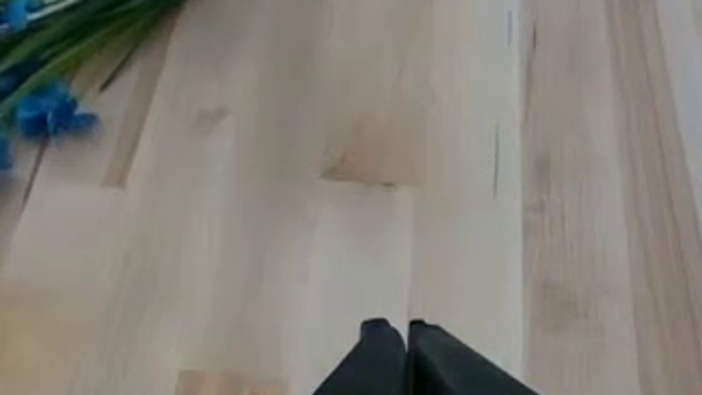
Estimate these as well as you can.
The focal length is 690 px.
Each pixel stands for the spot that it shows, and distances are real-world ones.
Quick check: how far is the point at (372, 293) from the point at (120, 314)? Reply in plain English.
About 0.104 metres.
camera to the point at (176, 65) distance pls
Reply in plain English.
Roughly 0.349 metres.
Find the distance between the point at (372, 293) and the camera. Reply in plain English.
The depth is 0.282 metres.
